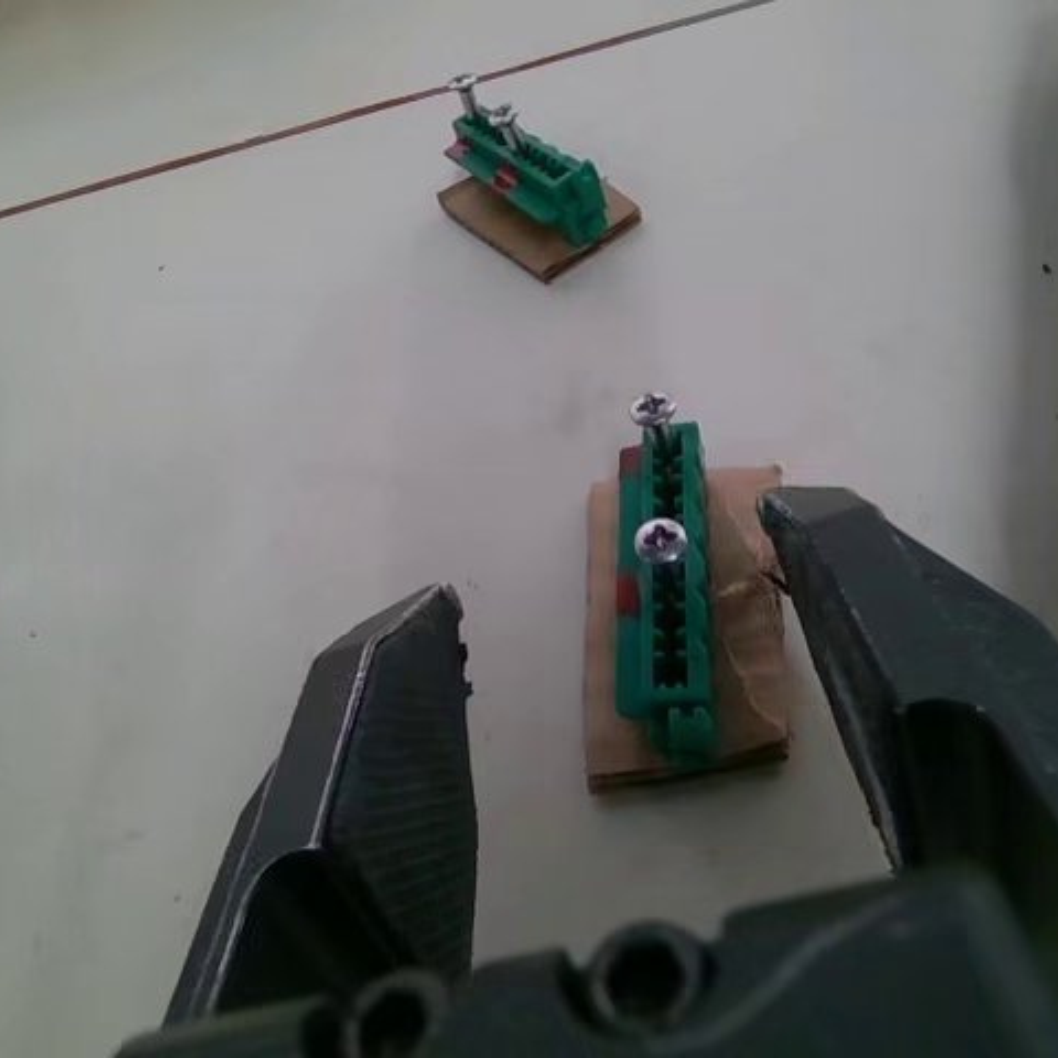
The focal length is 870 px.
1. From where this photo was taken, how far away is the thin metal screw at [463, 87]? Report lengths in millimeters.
174 mm.
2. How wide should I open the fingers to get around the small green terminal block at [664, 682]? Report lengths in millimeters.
11 mm.
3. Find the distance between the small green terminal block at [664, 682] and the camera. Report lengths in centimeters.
9.8 cm.
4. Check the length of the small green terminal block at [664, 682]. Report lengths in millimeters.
49 mm.
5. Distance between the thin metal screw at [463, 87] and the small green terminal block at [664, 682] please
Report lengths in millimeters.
134 mm.
